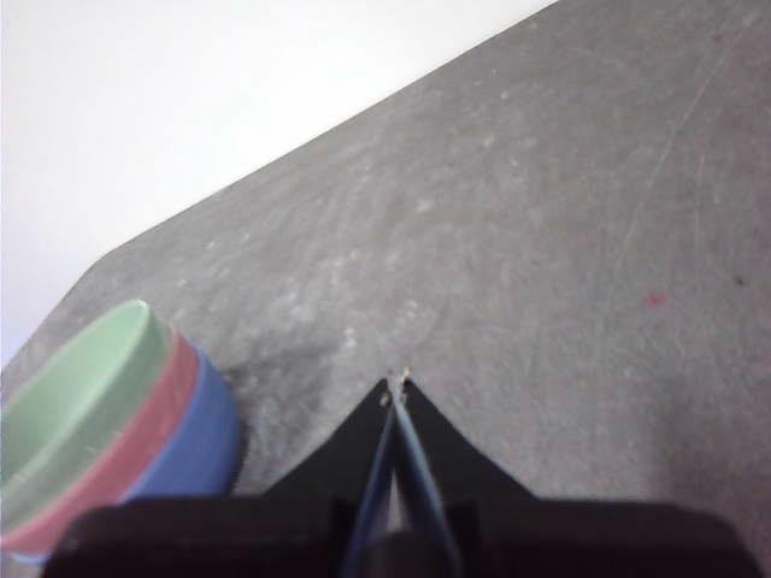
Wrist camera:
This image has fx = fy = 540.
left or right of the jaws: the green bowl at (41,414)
left
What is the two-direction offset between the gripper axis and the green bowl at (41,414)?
left by 0.232 meters; down by 0.136 meters
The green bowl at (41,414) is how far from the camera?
0.359 meters
